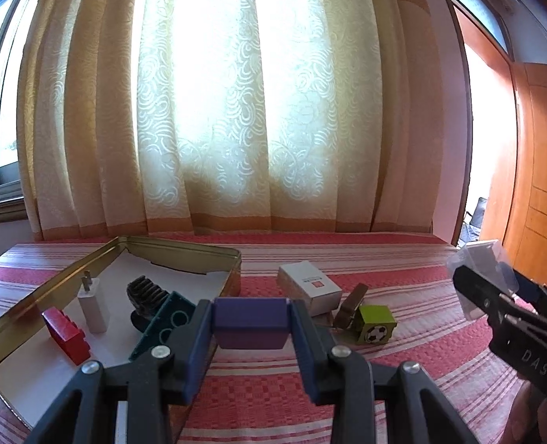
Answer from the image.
For point (x=108, y=105) and point (x=233, y=371), whose distance to the camera is larger? -> Point (x=108, y=105) is the farther one.
Checking: how far is point (x=168, y=135) from my camera right now? (Unit: mm) -> Looks like 379 mm.
For this image, is the camera closer to point (x=427, y=320) or not, when compared with point (x=203, y=138)? Reply YES or NO. -> YES
Which one is less deep in the scene, point (x=234, y=123) or point (x=297, y=316)? -> Should be point (x=297, y=316).
Determine the distance from point (x=234, y=123) to point (x=427, y=320). (Unit: mm) -> They're about 439 mm apart.
What's the as-the-crow-flies distance from point (x=233, y=371) to point (x=168, y=135)? (Unit: mm) -> 379 mm
Quick check: how far is point (x=108, y=105) from point (x=297, y=316)? (Unit: mm) -> Around 458 mm.
